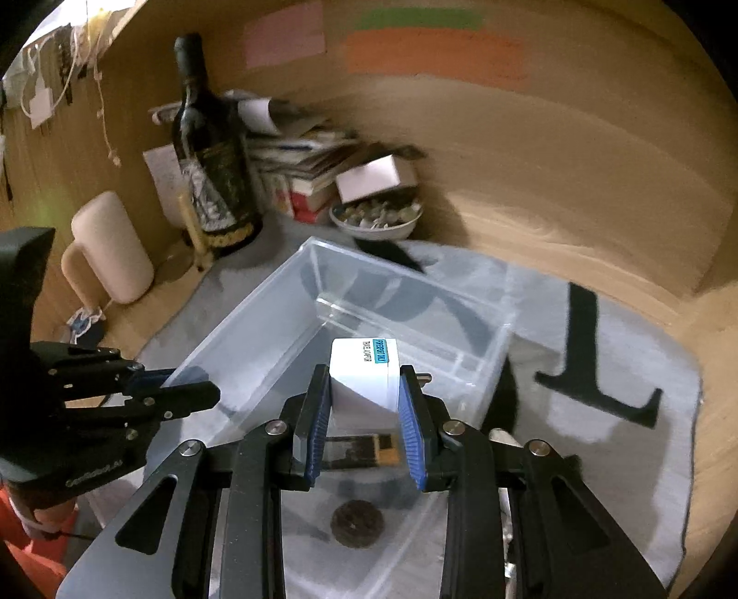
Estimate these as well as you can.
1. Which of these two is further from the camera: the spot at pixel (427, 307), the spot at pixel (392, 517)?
The spot at pixel (427, 307) is more distant.
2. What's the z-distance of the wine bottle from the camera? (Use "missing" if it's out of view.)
I'd say 21.7 cm.
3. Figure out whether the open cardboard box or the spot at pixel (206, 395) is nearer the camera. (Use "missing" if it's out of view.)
missing
